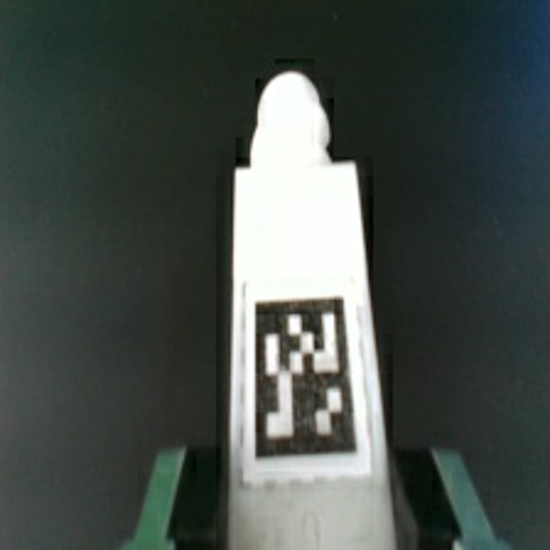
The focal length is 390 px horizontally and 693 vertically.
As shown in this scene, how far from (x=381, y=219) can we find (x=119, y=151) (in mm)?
97

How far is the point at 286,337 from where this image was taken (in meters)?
0.08

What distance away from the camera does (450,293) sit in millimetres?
125

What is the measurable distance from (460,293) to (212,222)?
0.272ft

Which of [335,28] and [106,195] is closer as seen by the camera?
[106,195]

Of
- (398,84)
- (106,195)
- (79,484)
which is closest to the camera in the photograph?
(79,484)

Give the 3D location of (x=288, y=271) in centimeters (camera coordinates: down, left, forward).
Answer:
(0.0, -0.2, 9.0)

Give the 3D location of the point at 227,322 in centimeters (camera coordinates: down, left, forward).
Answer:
(0.9, 1.6, 12.2)

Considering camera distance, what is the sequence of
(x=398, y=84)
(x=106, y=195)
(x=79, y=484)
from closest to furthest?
1. (x=79, y=484)
2. (x=106, y=195)
3. (x=398, y=84)

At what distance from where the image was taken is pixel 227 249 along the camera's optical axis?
0.427 ft

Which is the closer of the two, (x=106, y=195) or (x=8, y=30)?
(x=106, y=195)

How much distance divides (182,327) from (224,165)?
0.130 ft

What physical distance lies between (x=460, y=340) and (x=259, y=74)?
0.310ft

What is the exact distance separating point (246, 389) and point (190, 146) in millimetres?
82

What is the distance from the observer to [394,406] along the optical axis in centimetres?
11.2

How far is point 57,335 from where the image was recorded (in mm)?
120

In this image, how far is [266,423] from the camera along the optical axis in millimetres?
77

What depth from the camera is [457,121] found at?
0.15 m

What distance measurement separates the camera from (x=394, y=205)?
0.14 m

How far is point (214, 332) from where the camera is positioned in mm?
121

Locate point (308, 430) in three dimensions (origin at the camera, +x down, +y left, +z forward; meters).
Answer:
(0.018, -0.006, 0.077)

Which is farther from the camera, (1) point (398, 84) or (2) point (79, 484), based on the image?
(1) point (398, 84)

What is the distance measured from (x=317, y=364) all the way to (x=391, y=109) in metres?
0.09
